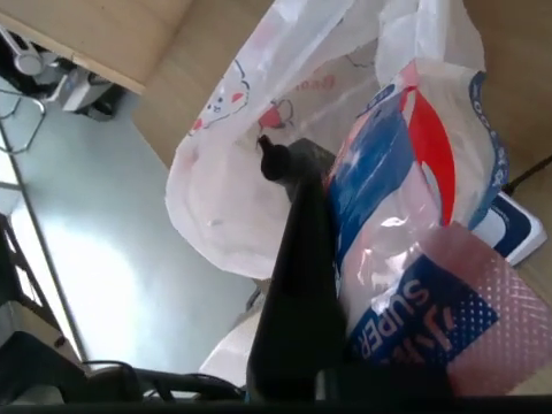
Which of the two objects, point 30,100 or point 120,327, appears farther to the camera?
point 30,100

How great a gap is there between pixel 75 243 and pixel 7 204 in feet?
2.773

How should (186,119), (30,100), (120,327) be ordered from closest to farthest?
(186,119)
(120,327)
(30,100)

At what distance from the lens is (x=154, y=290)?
173.3 cm

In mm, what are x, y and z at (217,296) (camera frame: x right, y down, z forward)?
(-228, 358, 1519)

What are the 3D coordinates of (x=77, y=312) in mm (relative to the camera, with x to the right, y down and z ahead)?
(-1040, 556, 2034)

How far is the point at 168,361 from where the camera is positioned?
1605 mm

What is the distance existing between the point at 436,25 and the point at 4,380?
0.548m

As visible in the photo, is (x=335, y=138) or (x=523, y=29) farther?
(x=335, y=138)

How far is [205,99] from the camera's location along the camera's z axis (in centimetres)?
58.2

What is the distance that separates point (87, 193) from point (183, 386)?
1.855m

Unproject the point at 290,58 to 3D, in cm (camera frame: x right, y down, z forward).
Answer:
(1.3, -12.6, 31.7)

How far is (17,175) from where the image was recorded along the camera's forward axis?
2755 millimetres

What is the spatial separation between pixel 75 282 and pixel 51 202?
24.52 inches

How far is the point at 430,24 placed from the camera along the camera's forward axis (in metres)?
0.276

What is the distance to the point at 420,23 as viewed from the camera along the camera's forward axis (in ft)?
0.922

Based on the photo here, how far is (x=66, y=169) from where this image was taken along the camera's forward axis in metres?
2.391

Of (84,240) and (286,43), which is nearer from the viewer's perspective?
(286,43)

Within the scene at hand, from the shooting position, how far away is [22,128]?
9.369 feet

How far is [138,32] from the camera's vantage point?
64.3cm

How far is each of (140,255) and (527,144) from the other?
177.3 cm

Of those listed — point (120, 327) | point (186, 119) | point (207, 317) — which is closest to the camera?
point (186, 119)

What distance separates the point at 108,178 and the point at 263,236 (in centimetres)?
192.7
